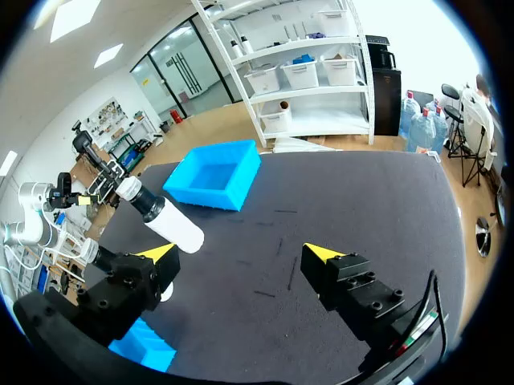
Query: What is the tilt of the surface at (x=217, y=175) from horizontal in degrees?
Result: ~1 degree
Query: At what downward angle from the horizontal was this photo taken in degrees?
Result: ~46 degrees
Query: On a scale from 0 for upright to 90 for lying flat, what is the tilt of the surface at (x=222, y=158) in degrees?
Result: ~6 degrees
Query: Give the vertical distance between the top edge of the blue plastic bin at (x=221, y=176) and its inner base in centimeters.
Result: ~7.1 cm
